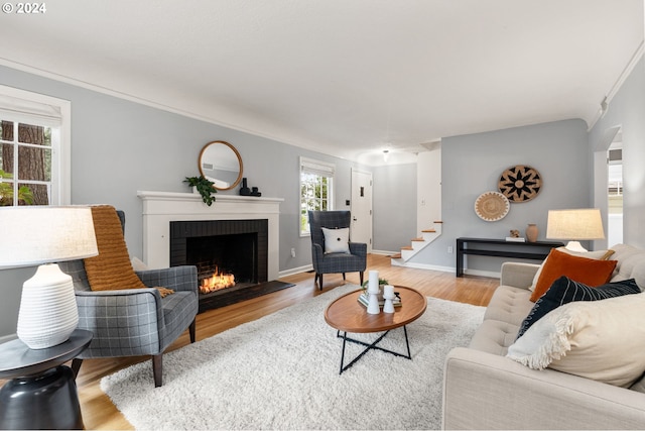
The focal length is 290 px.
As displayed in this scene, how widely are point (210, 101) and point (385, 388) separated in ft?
11.2

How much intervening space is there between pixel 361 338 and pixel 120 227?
2078mm

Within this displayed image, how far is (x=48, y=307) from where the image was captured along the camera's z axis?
4.25 ft

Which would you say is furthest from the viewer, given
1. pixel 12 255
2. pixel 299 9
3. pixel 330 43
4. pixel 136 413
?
pixel 330 43

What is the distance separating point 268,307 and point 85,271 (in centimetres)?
172

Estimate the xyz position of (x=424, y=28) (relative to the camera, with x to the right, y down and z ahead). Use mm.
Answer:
(731, -1332, 2072)

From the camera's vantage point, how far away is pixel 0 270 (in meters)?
2.25

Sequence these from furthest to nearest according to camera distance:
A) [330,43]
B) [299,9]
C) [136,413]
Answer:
[330,43], [299,9], [136,413]

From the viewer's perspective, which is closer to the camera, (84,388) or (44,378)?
(44,378)

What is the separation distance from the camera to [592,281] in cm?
171

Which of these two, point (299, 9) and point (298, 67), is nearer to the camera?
point (299, 9)

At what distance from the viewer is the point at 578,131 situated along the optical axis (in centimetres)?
409

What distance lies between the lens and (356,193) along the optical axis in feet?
21.7

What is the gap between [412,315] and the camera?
201 cm

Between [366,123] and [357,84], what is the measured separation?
1374 millimetres

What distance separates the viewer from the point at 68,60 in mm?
2467

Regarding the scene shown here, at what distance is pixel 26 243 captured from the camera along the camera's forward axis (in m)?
1.23

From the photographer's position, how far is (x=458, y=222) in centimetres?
500

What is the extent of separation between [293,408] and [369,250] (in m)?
5.89

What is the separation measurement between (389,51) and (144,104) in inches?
99.5

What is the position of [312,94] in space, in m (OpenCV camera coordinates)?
(-0.11, -1.36, 3.27)

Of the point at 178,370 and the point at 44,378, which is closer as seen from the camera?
the point at 44,378

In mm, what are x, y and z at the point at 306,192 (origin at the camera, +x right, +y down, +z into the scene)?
(-288, -427, 5340)
